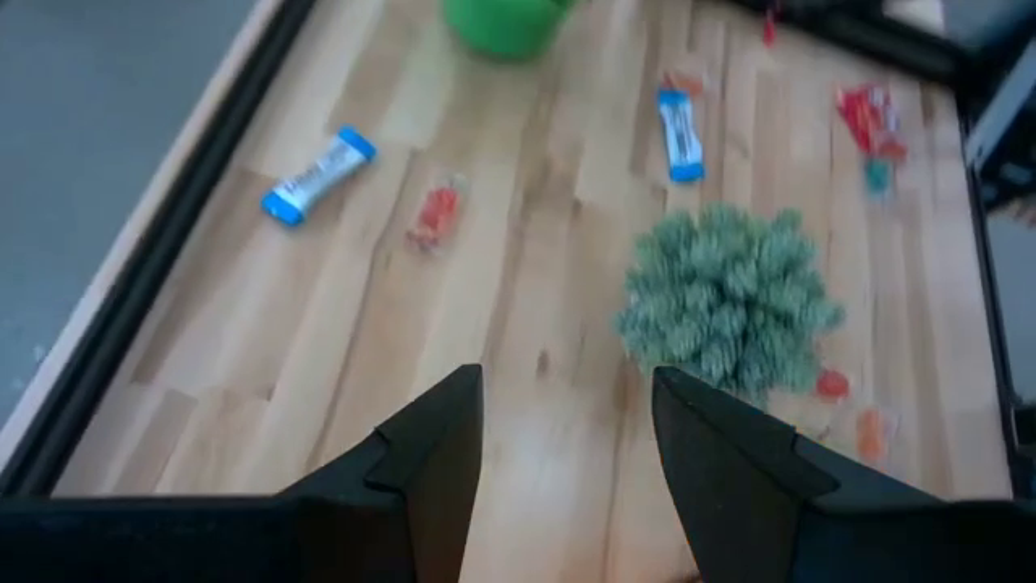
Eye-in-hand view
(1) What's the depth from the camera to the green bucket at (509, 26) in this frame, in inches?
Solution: 17.6 in
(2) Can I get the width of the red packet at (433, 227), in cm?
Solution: 3.3 cm
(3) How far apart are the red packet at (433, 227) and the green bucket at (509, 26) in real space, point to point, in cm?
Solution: 18.7 cm
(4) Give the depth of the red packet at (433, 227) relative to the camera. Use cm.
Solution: 42.5 cm
